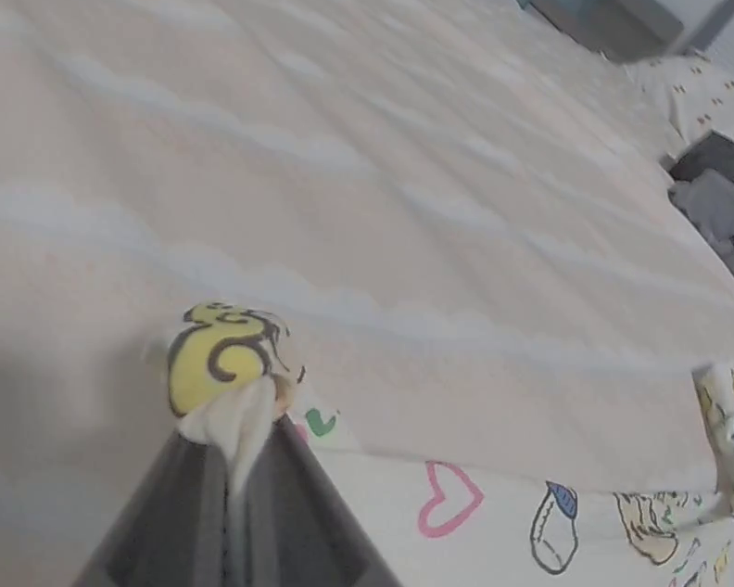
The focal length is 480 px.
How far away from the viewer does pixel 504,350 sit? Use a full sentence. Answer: The camera is separated from pixel 504,350 by 8.5 inches.
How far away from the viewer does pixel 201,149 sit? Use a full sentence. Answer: The camera is separated from pixel 201,149 by 6.6 inches.
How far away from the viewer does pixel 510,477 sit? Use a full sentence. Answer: The camera is separated from pixel 510,477 by 6.6 inches.
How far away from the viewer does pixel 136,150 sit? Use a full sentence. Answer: The camera is separated from pixel 136,150 by 5.8 inches.
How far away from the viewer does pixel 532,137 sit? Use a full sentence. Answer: The camera is separated from pixel 532,137 by 16.3 inches.
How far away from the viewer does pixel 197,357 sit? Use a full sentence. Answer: The camera is separated from pixel 197,357 by 3.5 inches.
